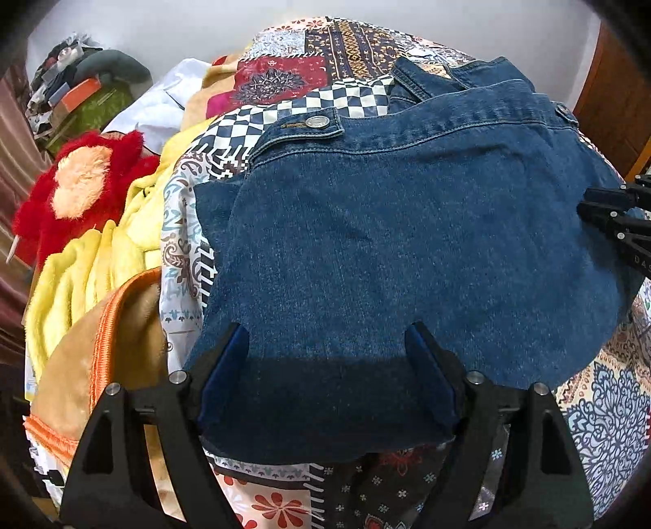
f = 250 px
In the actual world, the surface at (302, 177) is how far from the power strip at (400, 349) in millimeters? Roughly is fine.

I can't spot any power strip.

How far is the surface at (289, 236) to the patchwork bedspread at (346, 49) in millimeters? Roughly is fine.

roughly 421 millimeters

